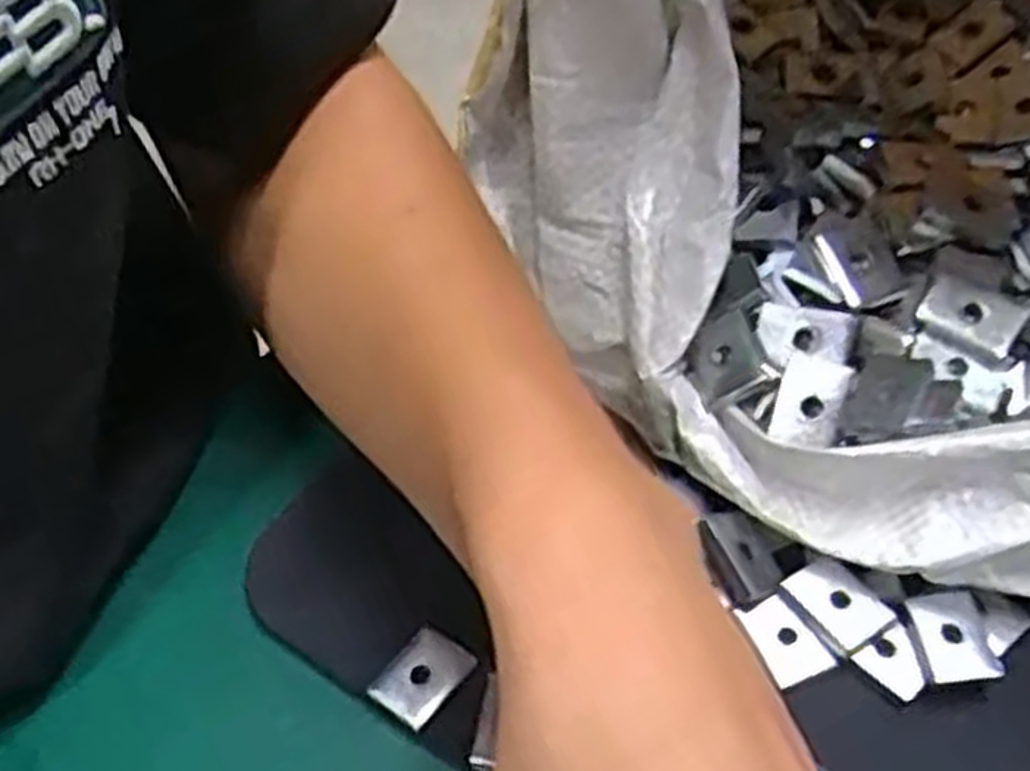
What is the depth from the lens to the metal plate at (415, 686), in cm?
32.9
